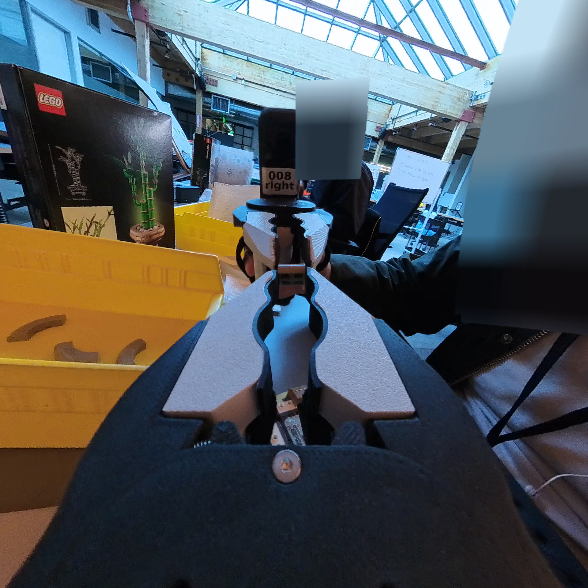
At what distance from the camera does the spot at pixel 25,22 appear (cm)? 387.1 centimetres
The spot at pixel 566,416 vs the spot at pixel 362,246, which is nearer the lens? the spot at pixel 566,416
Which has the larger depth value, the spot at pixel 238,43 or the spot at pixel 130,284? the spot at pixel 238,43
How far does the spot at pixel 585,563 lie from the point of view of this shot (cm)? 21.3 centimetres
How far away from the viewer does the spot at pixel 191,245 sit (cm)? 54.7 centimetres
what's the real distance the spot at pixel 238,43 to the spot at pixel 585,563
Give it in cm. 658.9 centimetres
